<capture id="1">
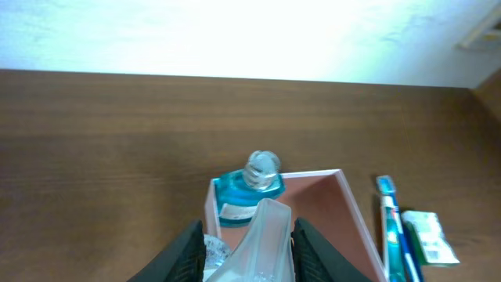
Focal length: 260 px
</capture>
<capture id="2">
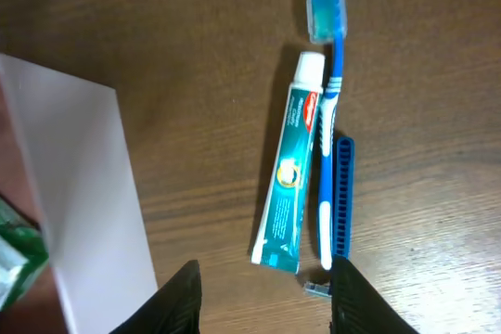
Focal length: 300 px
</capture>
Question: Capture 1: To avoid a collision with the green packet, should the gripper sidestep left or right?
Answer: left

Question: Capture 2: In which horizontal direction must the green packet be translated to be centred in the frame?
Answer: right

